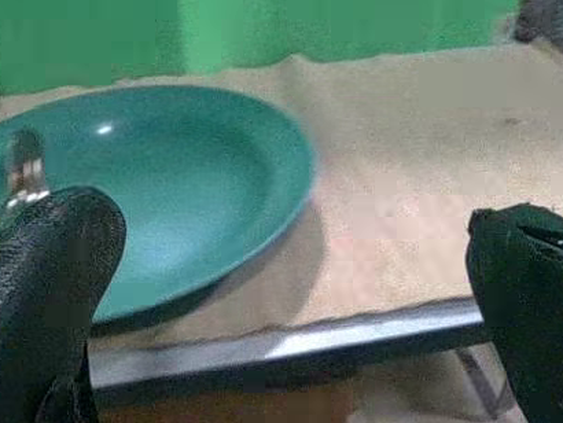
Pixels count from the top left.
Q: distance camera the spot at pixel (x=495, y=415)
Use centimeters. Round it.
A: 93
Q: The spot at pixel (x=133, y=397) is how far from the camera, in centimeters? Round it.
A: 22
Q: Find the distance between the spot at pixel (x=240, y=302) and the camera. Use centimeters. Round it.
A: 26
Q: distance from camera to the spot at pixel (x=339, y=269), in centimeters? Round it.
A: 27
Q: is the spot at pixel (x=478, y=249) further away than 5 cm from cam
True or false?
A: true
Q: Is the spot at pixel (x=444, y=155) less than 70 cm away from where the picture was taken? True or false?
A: true
